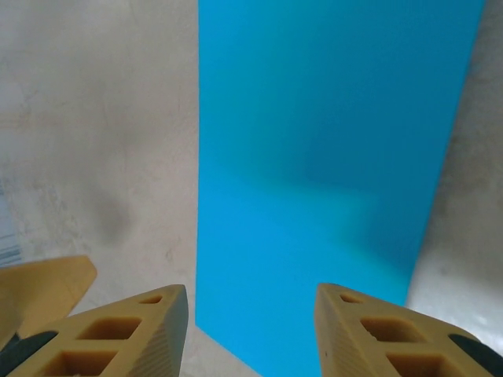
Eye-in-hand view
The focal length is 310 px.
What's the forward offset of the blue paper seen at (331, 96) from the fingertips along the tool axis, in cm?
4.3 cm ahead.
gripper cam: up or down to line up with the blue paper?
Up, in the camera frame.
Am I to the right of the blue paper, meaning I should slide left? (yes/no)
No
